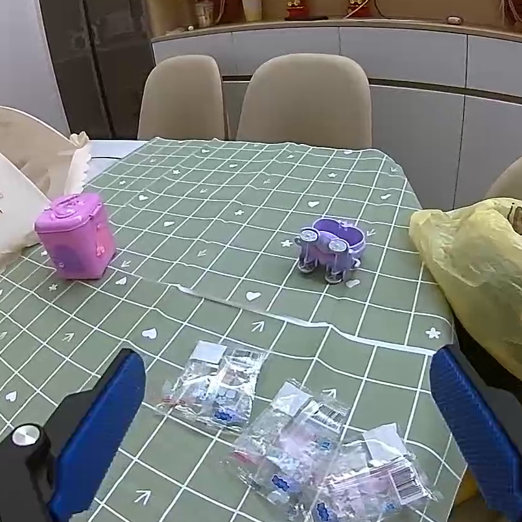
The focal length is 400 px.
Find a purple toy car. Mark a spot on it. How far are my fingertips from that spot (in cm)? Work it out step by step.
Where the fingertips would meet: pixel (285, 353), depth ≈ 13.1 cm
Purple toy car: pixel (334, 244), depth ≈ 41.2 cm
Forward = object depth - fingertip depth = 41.2 - 13.1 = 28.1 cm
Right of the fingertips ≈ 5.0 cm
Down from the fingertips ≈ -4.0 cm
Distance = √(forward² + right² + down²) = √(28.1² + 5.0² + (-4.0)²) = 28.8 cm
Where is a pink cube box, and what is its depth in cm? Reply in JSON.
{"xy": [74, 232], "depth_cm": 42.4}
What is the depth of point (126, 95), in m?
1.727
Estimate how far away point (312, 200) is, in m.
0.586
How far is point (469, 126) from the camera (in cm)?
115.9
